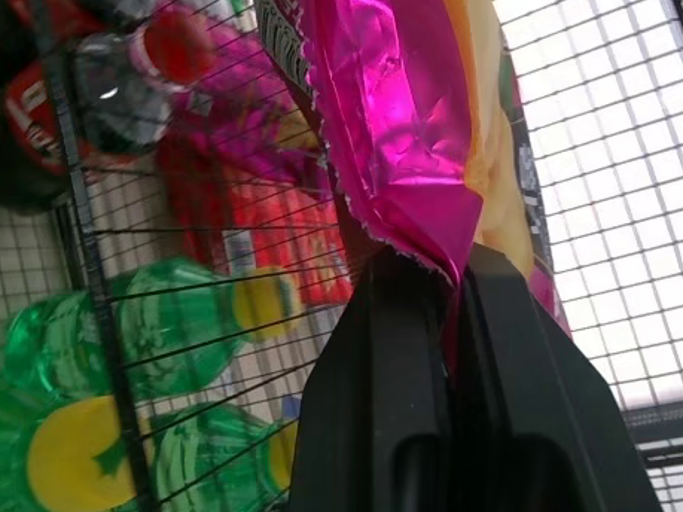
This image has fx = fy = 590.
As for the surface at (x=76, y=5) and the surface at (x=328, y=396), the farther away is the surface at (x=76, y=5).
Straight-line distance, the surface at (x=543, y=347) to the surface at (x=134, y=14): 30 centimeters.
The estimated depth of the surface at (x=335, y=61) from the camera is 8 centimeters.
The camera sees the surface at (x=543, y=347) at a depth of 7 centimeters.
